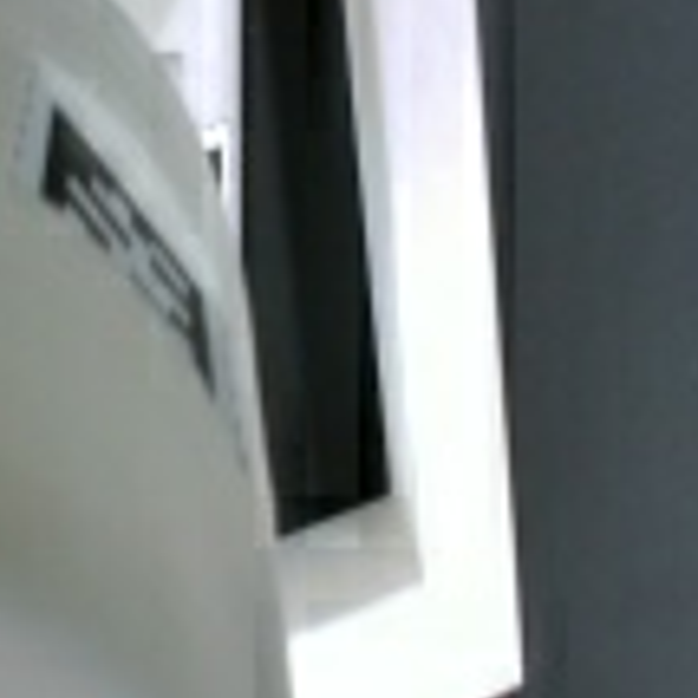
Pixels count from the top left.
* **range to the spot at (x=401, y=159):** 8 inches.
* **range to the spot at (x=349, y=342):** 10 inches.
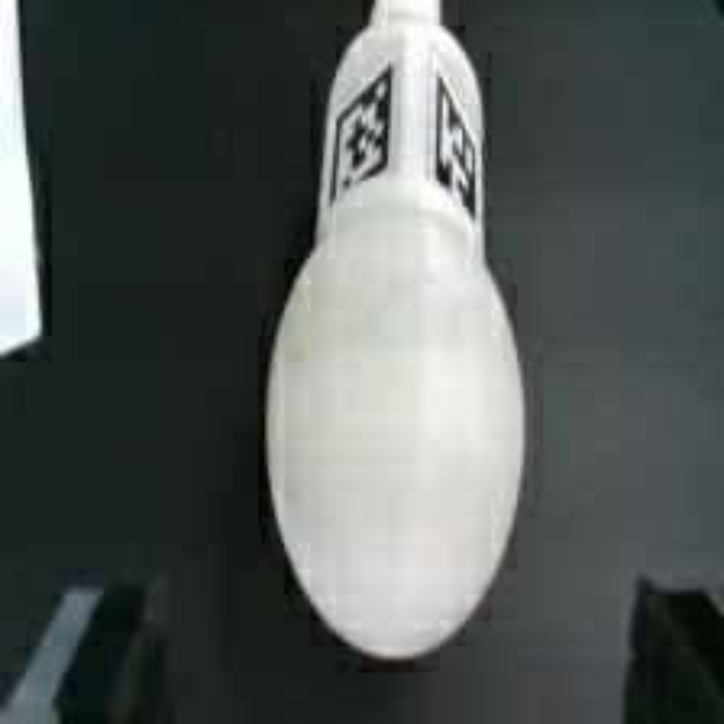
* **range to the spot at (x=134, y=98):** 7 inches.
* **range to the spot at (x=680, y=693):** 3 inches.
